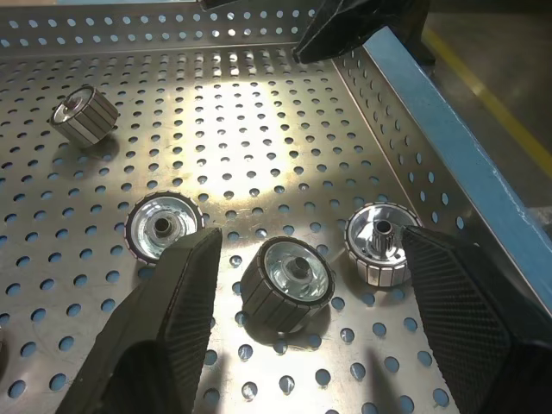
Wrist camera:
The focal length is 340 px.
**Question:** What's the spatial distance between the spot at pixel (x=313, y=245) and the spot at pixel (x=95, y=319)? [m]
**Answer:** 0.107 meters

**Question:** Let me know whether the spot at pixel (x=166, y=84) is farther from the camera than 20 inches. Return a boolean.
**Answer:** False

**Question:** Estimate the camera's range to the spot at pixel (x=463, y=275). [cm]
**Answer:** 7.1 centimeters

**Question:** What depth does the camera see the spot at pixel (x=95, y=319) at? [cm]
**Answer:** 14.7 centimeters

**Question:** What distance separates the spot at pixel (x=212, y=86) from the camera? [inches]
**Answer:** 10.6 inches

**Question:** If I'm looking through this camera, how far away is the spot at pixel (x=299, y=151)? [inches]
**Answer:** 8.8 inches

